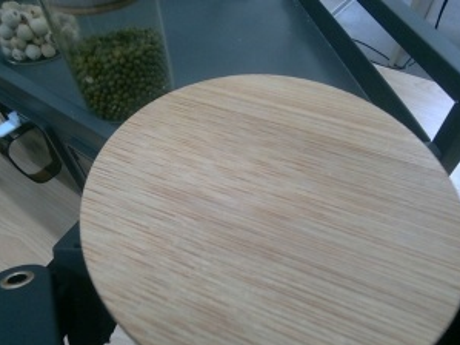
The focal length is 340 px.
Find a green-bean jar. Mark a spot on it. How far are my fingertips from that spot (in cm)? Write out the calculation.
Where the fingertips would meet: pixel (250, 204), depth ~ 11.2 cm
Green-bean jar: pixel (108, 31), depth ~ 17.8 cm
Forward = object depth - fingertip depth = 17.8 - 11.2 = 6.6 cm
Right of the fingertips ~ -7.1 cm
Down from the fingertips ~ -8.9 cm
Total distance = sqrt(forward**2 + right**2 + down**2) = sqrt(6.6**2 + (-7.1)**2 + (-8.9)**2) = 13.2 cm
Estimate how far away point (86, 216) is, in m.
0.068
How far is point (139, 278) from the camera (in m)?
0.061
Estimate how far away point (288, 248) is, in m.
0.063
